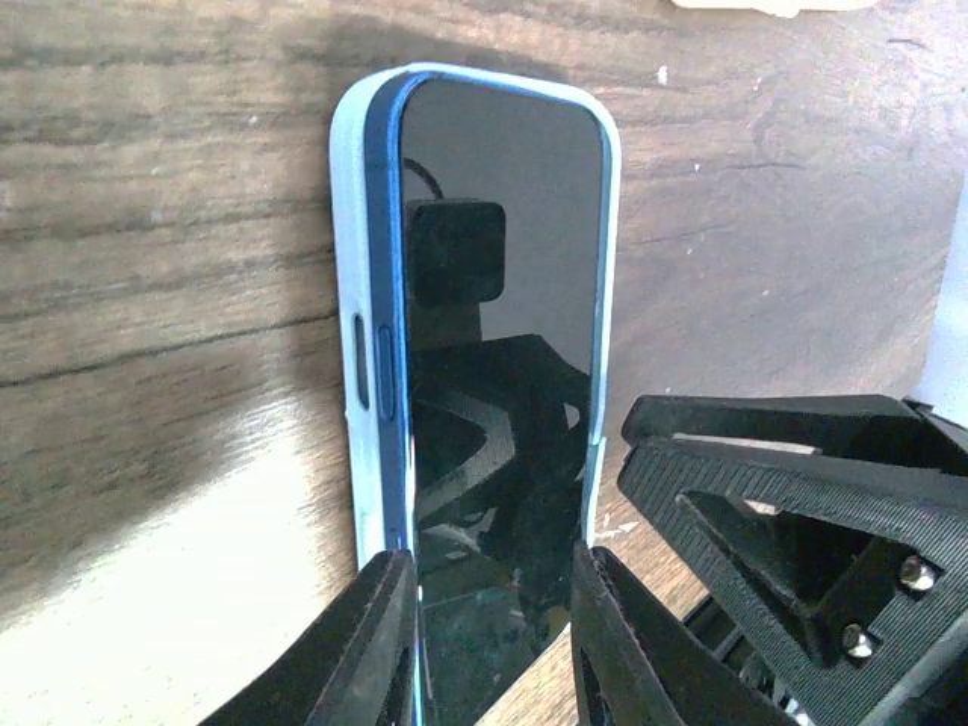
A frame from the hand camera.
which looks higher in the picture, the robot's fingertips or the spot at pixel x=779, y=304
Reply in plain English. The spot at pixel x=779, y=304 is higher in the picture.
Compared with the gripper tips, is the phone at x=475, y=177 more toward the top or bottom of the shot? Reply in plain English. The phone at x=475, y=177 is nearer the top of the shot than the gripper tips.
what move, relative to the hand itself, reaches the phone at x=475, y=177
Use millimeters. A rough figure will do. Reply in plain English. Looks like 3 mm to the left, 57 mm up and 46 mm forward.
